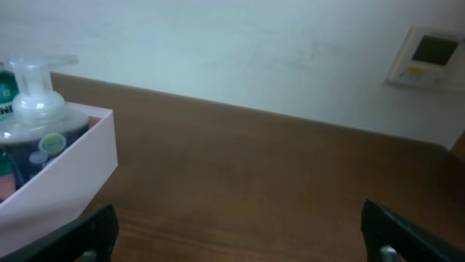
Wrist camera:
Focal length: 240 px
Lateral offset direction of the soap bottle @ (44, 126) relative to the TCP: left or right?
left
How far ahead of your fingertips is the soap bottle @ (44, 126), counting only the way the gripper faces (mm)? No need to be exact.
144 millimetres
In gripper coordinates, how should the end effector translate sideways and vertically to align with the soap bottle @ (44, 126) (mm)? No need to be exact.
left by 189 millimetres, then down by 24 millimetres
